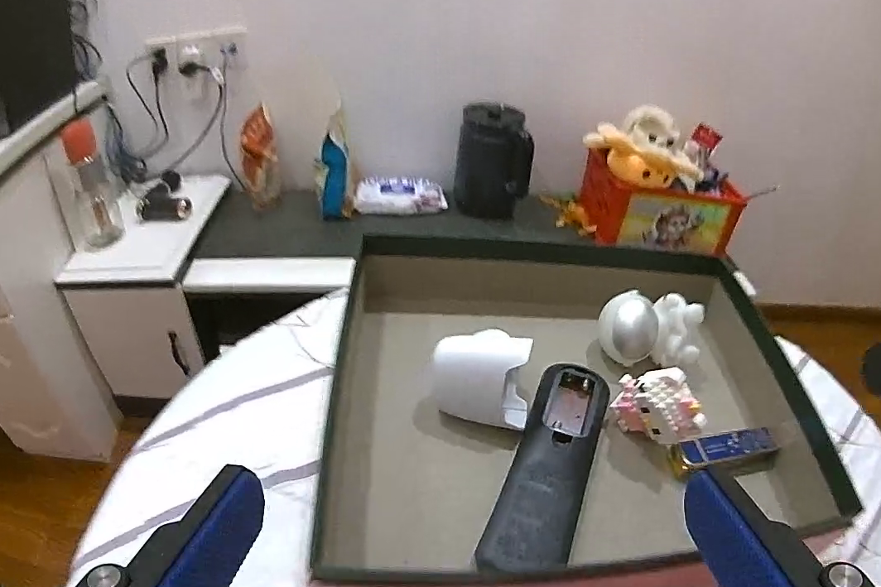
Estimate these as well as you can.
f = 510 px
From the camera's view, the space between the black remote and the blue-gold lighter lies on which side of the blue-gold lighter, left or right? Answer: Left
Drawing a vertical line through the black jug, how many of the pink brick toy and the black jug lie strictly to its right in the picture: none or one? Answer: One
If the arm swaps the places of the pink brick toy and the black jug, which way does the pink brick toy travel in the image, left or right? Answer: Left
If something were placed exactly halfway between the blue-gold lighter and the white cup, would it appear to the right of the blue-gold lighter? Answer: No
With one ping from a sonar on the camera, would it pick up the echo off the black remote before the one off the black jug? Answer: Yes
